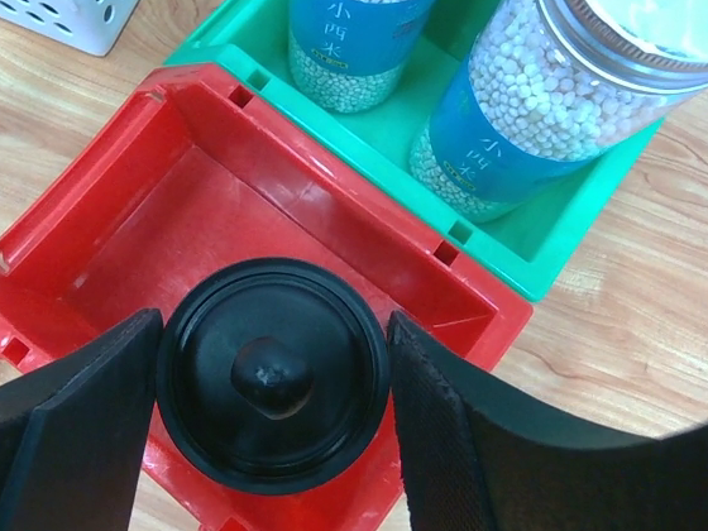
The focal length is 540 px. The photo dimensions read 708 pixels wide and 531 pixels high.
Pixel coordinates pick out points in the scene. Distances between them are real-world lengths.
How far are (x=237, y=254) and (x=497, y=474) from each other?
202mm

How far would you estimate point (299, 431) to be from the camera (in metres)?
0.12

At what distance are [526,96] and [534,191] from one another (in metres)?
0.06

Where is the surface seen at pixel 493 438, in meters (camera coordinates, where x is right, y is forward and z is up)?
(0.017, 0.070, -0.021)

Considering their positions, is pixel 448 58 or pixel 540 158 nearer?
pixel 540 158

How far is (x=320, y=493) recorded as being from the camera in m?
0.19

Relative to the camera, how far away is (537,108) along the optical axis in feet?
0.54

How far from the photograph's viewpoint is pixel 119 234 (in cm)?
24.5

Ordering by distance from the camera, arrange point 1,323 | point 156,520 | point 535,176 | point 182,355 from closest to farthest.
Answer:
point 182,355 → point 1,323 → point 535,176 → point 156,520

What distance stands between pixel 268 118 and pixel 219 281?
80 millimetres

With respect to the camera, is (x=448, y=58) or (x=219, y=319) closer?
(x=219, y=319)

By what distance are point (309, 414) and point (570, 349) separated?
18.5cm

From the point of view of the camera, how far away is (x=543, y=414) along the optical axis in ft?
0.27

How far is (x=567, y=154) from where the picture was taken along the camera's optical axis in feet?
0.60

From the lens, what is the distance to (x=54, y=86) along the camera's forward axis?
25.7 cm

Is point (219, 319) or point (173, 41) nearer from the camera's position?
point (219, 319)

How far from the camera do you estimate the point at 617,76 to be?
0.450 ft

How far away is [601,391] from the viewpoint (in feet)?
0.88

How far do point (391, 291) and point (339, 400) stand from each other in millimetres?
126

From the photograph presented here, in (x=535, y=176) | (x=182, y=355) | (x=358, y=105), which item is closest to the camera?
(x=182, y=355)

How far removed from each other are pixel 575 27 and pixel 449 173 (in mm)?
99

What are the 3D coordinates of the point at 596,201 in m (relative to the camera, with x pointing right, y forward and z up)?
(0.084, 0.200, 0.022)

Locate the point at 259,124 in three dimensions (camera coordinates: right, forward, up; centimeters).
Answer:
(-3.3, 18.5, 4.9)
